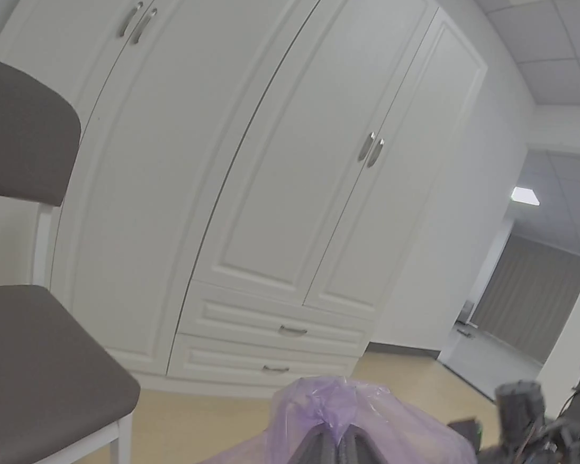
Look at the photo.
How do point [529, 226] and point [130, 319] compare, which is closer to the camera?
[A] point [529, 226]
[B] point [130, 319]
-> B
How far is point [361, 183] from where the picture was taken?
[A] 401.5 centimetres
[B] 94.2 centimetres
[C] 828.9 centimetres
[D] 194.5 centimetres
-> B
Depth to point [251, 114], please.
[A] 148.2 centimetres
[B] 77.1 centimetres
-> B
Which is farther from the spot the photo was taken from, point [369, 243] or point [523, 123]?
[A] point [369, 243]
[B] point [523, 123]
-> B
